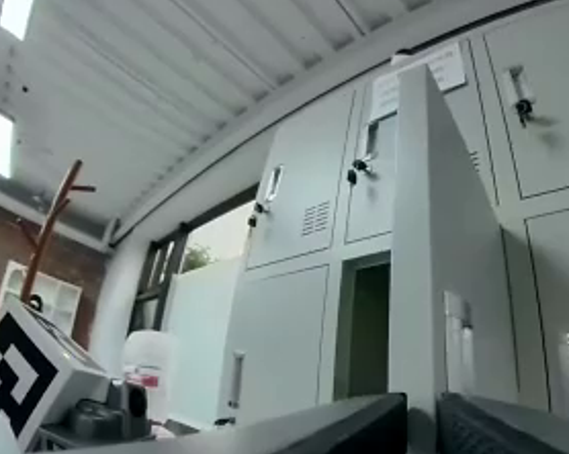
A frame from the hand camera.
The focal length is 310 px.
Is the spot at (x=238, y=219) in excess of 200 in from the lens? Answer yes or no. no
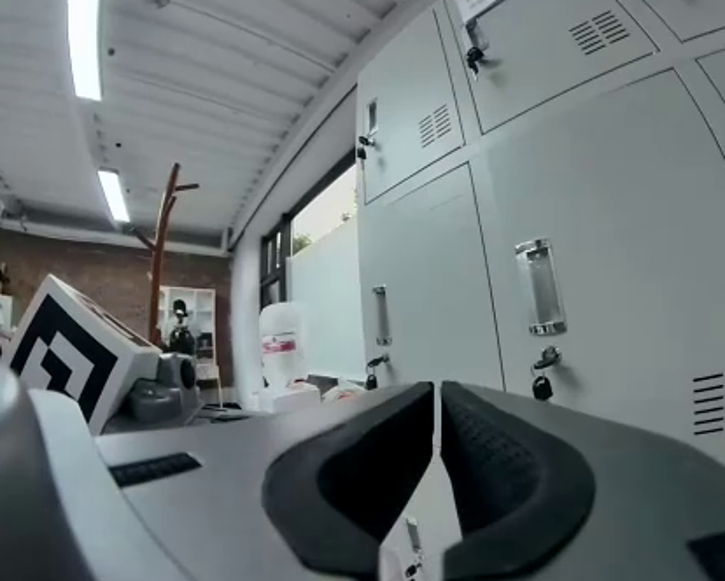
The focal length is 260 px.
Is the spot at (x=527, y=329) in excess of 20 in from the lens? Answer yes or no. no
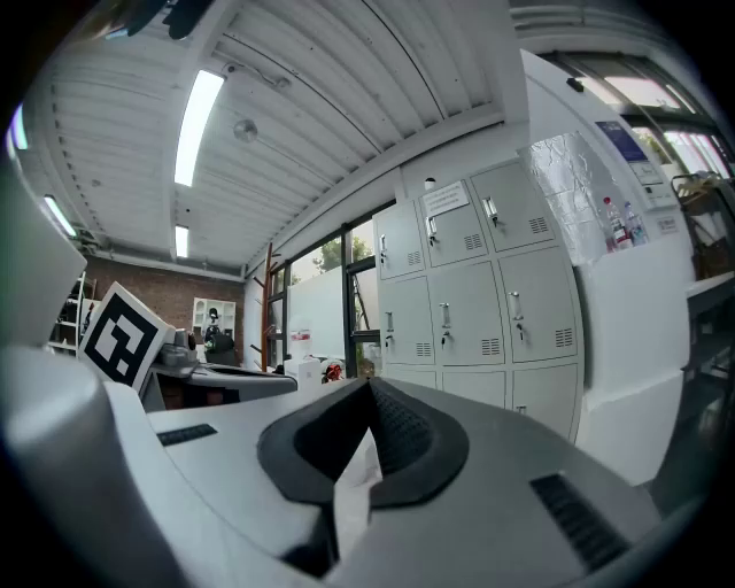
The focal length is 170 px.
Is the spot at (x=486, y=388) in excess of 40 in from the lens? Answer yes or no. no
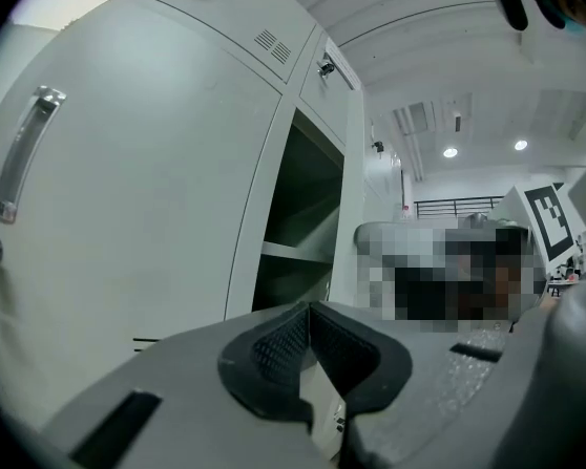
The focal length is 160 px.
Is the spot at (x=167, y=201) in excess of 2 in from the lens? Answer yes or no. yes
